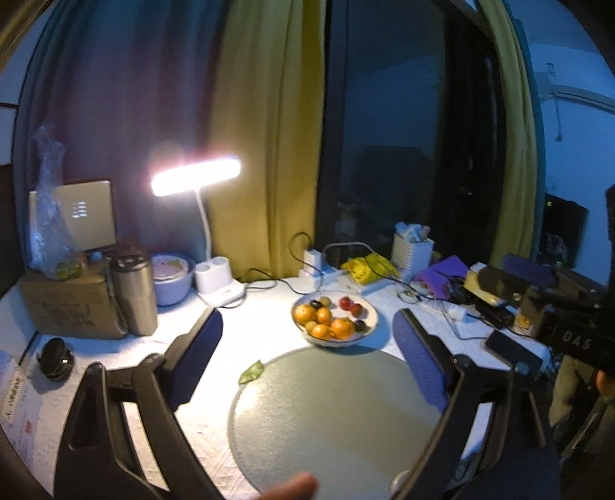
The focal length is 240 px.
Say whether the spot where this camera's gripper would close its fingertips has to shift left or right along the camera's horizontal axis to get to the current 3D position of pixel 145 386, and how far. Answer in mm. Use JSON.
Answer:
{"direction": "left", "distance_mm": 53}

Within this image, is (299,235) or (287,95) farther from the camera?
(299,235)

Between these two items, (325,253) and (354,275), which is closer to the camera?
(354,275)

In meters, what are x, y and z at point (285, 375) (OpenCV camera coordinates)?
(-0.033, 0.201, 0.336)

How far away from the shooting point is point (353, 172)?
2.340ft

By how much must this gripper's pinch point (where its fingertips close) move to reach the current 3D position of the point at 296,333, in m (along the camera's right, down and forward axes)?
(-0.018, 0.131, 0.314)

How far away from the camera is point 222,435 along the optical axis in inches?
8.69

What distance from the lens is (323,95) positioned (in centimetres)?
42.9

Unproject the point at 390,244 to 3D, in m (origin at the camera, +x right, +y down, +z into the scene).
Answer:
(0.344, -0.017, 0.922)

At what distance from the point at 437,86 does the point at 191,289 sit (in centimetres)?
127.9

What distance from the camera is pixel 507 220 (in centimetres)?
77.1

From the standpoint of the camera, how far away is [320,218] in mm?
690

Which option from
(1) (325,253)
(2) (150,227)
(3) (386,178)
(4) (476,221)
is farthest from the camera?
(4) (476,221)

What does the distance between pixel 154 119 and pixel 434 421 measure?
2.538 ft

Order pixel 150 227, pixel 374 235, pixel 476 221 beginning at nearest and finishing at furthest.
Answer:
pixel 150 227 < pixel 374 235 < pixel 476 221

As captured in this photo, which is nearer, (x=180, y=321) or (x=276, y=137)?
(x=180, y=321)

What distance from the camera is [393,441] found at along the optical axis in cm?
21.9

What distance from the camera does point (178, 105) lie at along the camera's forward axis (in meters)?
0.398

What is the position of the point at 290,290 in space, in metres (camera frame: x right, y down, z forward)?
(-0.041, 0.107, 0.595)

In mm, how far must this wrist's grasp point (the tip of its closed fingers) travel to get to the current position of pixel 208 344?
58

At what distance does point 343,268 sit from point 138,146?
0.626 meters

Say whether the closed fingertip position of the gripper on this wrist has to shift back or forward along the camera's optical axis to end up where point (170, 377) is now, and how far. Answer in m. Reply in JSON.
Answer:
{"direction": "back", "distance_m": 0.066}

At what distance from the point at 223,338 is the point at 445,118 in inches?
49.62

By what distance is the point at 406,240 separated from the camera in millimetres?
648

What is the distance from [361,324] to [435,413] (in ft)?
0.754

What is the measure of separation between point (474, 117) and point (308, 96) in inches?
37.90

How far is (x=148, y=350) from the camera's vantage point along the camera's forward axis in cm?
32.9
